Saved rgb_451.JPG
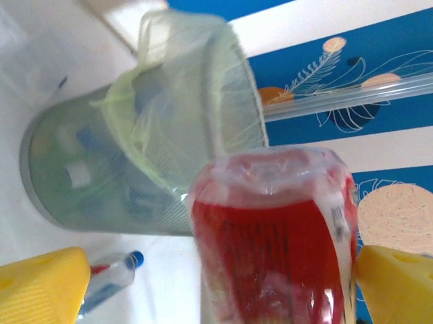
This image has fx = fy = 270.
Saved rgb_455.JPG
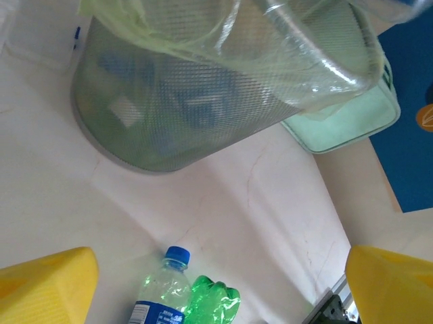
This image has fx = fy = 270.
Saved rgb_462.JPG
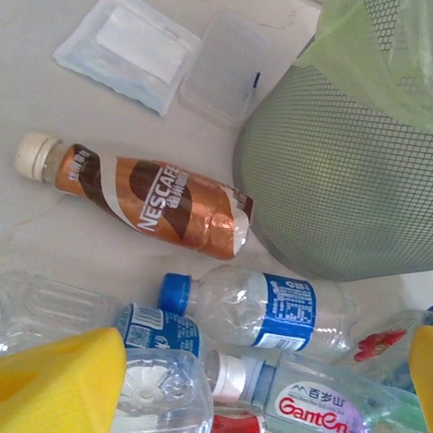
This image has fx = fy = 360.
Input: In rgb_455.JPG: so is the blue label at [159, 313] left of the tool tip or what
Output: yes
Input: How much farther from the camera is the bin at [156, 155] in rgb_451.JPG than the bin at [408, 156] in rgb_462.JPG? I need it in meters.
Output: 0.055 m
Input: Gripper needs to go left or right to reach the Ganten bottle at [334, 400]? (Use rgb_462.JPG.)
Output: right
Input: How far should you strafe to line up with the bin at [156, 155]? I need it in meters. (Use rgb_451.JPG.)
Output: left by 0.059 m
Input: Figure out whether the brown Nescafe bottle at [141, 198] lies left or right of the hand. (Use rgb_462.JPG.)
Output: left
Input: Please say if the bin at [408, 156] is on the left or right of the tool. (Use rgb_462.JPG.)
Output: right
